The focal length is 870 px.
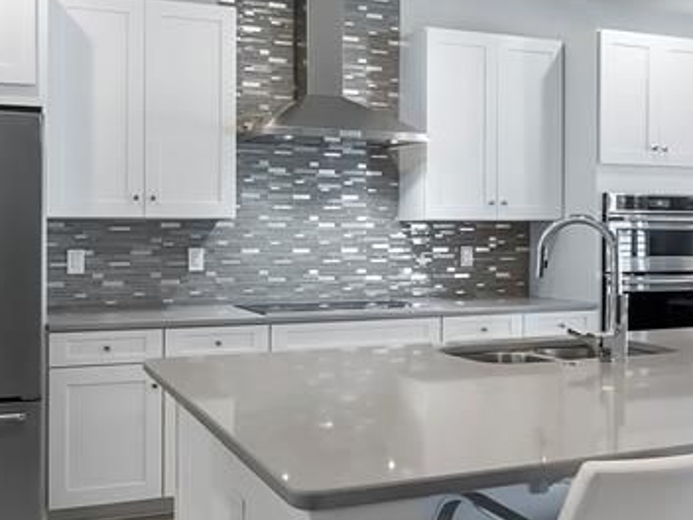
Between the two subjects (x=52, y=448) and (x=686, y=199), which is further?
(x=686, y=199)

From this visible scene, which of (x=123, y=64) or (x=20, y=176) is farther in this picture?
(x=123, y=64)

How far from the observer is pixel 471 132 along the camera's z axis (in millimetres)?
4755

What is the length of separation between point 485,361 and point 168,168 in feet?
7.16

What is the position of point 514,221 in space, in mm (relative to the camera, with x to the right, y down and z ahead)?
(982, -218, 5199)

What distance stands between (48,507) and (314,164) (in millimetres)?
2191

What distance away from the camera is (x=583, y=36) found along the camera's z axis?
5106mm

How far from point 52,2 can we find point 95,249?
1143mm

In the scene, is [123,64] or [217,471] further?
[123,64]

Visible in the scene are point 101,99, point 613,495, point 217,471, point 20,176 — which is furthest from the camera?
point 101,99

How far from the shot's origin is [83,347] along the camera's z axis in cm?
362

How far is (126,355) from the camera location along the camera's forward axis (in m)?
3.69

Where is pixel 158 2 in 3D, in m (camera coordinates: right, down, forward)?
(-0.87, -1.17, 4.03)

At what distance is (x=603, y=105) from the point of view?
4.77 meters

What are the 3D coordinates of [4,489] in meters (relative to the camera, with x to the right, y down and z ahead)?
(-1.32, 0.89, 3.30)

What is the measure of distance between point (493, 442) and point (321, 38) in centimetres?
336

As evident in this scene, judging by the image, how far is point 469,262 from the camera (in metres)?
5.18

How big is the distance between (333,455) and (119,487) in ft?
8.53

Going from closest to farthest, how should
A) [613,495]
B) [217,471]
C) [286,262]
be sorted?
[613,495] < [217,471] < [286,262]

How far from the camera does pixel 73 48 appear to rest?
12.7ft

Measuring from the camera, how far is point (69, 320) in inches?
146

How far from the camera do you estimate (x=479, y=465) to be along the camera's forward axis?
1300 mm

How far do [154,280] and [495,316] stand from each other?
5.68 feet
